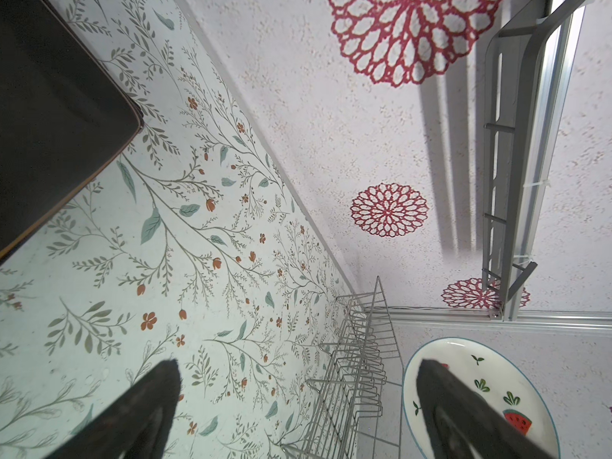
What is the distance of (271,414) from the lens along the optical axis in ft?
1.348

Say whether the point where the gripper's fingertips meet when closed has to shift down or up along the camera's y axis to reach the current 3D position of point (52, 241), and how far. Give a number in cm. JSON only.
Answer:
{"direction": "up", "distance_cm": 4.2}

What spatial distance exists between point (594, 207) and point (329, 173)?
480 mm

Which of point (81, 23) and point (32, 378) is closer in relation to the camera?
point (32, 378)

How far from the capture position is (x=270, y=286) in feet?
1.453

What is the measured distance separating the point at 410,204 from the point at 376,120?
0.209m

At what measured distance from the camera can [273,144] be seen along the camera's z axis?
521mm

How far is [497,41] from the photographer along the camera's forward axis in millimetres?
264

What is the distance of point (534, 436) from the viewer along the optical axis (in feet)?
1.539

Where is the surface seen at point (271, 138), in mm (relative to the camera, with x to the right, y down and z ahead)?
(-72, -172, 513)

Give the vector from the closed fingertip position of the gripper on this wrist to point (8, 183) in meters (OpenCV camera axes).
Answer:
(-0.172, -0.076, 0.052)

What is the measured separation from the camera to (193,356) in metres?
0.299

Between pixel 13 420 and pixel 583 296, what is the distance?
101.2cm

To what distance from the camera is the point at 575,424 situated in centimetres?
62.0

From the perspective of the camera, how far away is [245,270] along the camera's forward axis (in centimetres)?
39.4

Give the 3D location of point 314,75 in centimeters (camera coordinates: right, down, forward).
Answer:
(1.2, -23.3, 41.4)

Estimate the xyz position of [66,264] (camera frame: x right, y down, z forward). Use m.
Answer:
(-0.197, 0.027, 0.206)

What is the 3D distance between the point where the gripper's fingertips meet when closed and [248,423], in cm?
35.1

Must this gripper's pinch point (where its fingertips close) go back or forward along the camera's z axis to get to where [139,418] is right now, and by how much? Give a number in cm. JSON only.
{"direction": "back", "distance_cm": 2.4}

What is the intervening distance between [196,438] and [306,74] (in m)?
0.492

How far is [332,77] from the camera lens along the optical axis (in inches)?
16.21

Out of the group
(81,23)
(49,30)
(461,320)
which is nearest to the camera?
(49,30)

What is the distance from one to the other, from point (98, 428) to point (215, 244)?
0.966 ft

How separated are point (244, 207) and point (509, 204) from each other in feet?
1.250

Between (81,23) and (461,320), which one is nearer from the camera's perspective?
(81,23)

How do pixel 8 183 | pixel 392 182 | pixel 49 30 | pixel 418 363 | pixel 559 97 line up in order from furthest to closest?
pixel 392 182 > pixel 418 363 > pixel 559 97 > pixel 49 30 > pixel 8 183

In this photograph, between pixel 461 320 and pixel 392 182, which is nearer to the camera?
pixel 392 182
